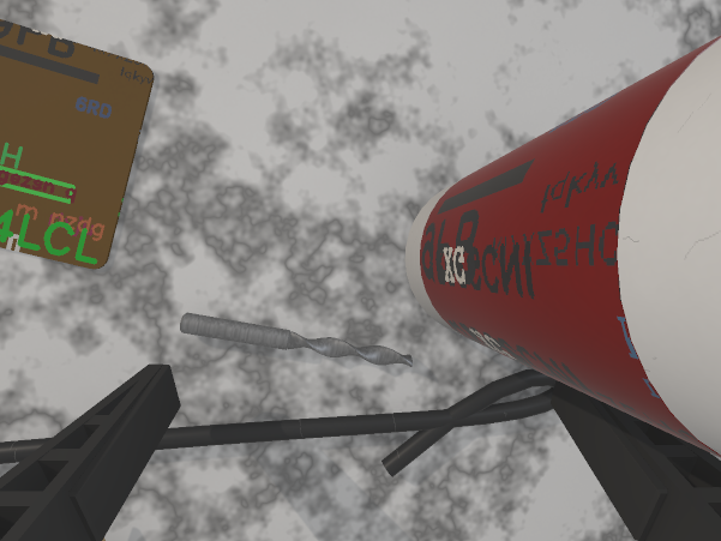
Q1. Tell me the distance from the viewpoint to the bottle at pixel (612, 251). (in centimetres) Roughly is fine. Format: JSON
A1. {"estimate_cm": 3}

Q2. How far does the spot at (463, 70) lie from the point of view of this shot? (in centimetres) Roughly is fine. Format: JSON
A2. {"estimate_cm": 11}

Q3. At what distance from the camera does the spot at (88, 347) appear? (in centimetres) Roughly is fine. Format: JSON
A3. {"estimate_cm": 10}

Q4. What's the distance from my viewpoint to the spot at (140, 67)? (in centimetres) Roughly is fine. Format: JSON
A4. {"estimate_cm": 10}

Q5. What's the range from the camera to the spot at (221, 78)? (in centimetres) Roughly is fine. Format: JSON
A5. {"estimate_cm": 10}

